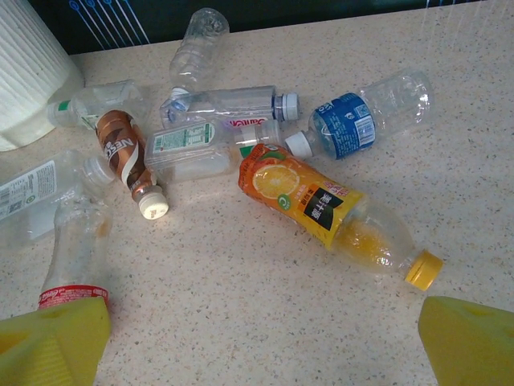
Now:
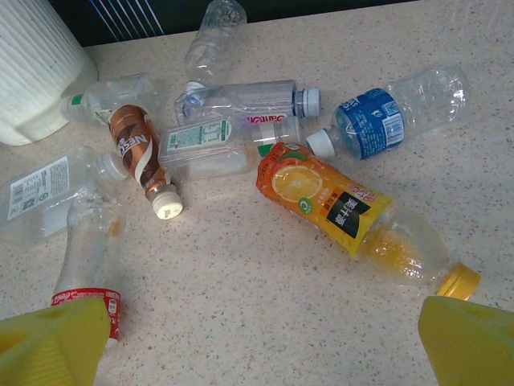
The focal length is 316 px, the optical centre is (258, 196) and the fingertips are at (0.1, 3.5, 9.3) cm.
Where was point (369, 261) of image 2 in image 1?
[344, 252]
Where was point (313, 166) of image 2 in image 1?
[291, 164]
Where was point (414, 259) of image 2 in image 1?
[383, 248]
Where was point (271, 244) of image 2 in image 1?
[254, 240]
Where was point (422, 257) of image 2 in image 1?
[391, 246]
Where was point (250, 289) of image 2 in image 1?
[233, 283]
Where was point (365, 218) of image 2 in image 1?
[339, 211]
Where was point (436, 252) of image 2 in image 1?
[404, 242]
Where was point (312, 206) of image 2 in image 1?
[290, 202]
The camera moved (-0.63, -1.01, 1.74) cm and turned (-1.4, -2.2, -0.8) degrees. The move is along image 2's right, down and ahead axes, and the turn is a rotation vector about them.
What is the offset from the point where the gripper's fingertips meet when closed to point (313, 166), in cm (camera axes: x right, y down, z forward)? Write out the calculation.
Same point in image 1: (291, 164)
Lens distortion: small
With the camera's turn undone = (291, 164) rotated by (1.4, 2.2, 0.8) degrees = (304, 157)
Shift in x = 304 - 313 = -9 px, too small to triangulate
Depth ≈ 29.0 cm
Right of the camera = (x - centre x) · depth / focal length = (313 - 258) · 29.0 / 316 = 5.0 cm
Down from the camera = (y - centre y) · depth / focal length = (166 - 196) · 29.0 / 316 = -2.8 cm
Offset = (right, down, depth) - fingertips = (5.0, -2.8, 29.0) - (0.1, 3.5, 9.3) = (4.9, -6.3, 19.7) cm
Between the fingers? no
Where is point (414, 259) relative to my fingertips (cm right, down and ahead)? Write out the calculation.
Same point in image 1: (383, 248)
Lens distortion: small
With the camera's turn undone = (383, 248) rotated by (1.4, 2.2, 0.8) degrees = (396, 243)
Shift in x = 396 - 414 = -18 px
Pixels from centre = 396 - 258 = 138 px
Depth = (focal length · move right - pixels from centre · move ahead) / shift = (316 · (-0.63) - 138 · 1.74) / (-18) = (-199.08 - 240.12) / (-18) = -439.2 / (-18) = 24.4 cm
Right of the camera ≈ 12.2 cm
Down from the camera ≈ 4.9 cm
Offset = (right, down, depth) - fingertips = (12.2, 4.9, 24.4) - (0.1, 3.5, 9.3) = (12.1, 1.4, 15.1) cm
Between the fingers? no
